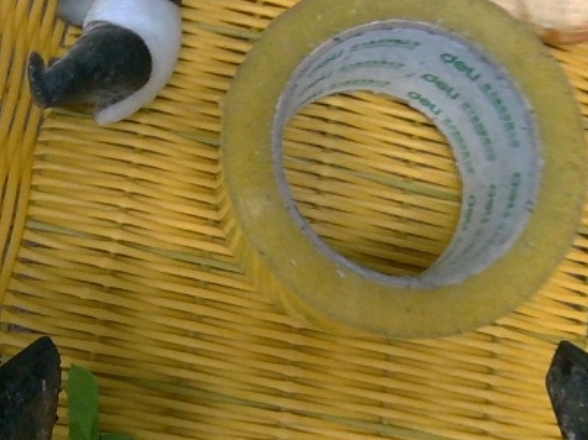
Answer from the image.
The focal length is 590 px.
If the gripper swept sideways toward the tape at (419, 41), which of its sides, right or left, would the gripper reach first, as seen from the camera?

left

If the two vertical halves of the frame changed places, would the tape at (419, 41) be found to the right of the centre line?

no

